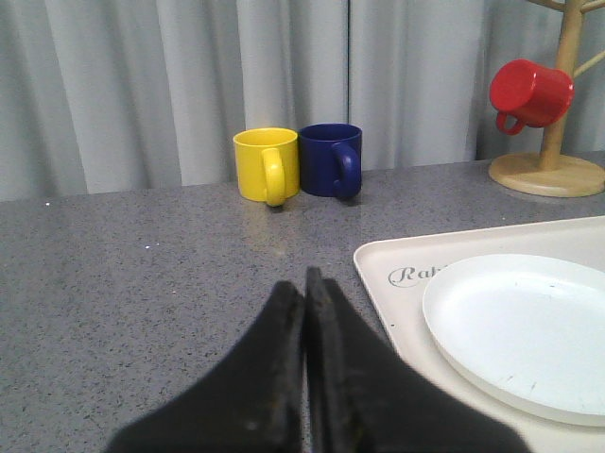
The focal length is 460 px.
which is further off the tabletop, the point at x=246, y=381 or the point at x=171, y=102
point at x=246, y=381
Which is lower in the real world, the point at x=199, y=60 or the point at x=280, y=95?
point at x=280, y=95
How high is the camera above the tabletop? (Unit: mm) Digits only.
255
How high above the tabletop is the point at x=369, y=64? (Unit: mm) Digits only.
159
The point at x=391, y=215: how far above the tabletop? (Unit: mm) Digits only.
0
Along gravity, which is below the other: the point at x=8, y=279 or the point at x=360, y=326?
point at x=8, y=279
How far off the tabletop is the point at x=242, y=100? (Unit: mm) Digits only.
119
